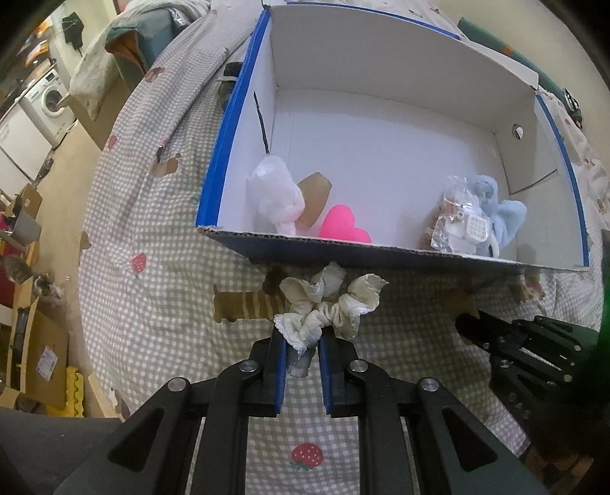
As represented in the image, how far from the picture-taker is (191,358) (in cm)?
16.8

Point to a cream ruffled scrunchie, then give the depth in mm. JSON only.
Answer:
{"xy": [332, 305], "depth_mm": 114}

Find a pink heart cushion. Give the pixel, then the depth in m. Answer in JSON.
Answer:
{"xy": [343, 229], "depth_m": 0.169}

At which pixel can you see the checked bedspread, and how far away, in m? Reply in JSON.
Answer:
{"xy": [153, 236], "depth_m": 0.207}

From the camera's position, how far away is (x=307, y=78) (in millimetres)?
220

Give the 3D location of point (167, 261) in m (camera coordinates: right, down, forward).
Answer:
(-0.129, 0.002, 0.199)

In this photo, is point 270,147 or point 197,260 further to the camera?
point 270,147

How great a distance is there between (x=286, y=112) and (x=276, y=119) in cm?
1.6

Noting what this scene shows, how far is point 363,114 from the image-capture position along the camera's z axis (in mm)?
232

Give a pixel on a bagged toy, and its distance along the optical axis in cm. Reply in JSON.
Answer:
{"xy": [461, 225], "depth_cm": 16.3}

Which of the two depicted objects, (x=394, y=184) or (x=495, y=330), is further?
(x=394, y=184)

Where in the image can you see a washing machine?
(50, 103)

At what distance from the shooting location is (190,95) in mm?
262

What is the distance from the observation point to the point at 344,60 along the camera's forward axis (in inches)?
7.30

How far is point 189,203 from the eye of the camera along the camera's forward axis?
0.724 ft

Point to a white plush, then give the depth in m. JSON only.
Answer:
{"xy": [275, 194], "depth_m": 0.163}

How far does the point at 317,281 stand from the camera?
117mm

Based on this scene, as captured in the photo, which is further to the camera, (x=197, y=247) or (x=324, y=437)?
(x=197, y=247)

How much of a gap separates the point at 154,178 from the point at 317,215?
0.662 feet

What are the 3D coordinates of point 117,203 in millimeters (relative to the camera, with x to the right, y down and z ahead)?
(-229, -69, 218)

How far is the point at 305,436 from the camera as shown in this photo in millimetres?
129

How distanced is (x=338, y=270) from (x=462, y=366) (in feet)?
0.512

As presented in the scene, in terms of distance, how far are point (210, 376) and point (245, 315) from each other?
2.31 inches
